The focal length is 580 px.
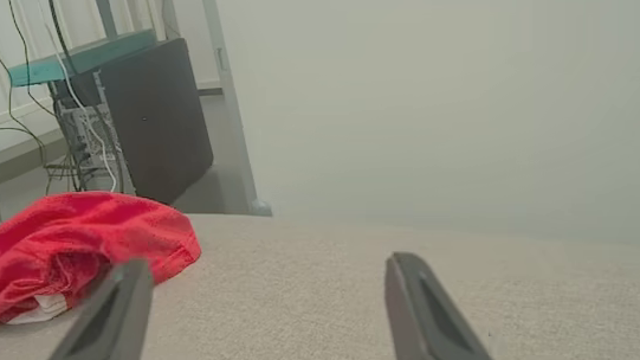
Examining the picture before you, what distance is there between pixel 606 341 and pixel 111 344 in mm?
309

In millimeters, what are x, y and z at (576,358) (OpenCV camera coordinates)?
(132, 93, 310)

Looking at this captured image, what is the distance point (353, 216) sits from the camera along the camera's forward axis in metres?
0.894

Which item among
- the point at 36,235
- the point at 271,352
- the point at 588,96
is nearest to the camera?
the point at 271,352

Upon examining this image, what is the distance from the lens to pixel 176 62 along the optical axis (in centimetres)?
180.3

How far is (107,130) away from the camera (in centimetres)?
147.2

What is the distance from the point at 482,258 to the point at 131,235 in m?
0.266

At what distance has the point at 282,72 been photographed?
2.846 ft

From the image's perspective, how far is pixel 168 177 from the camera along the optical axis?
1739mm

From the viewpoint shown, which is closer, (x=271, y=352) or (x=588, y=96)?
(x=271, y=352)

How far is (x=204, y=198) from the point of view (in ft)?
6.354

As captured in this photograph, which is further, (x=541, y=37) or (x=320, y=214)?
(x=320, y=214)

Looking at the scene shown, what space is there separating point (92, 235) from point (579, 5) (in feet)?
1.772

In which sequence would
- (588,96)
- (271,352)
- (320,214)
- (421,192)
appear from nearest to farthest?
(271,352) < (588,96) < (421,192) < (320,214)

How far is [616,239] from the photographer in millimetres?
707

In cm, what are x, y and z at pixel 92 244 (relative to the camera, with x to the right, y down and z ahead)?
(-17.2, 4.9, 42.7)

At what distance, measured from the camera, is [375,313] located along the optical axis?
0.378m

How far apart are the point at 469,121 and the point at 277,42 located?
292 millimetres

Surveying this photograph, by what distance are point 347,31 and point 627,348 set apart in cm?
56.9

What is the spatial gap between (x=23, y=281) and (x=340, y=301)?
23.6 cm

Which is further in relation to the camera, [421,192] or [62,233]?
[421,192]

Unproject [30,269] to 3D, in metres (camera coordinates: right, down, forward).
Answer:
(-0.217, 0.067, 0.416)

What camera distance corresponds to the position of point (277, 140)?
919mm
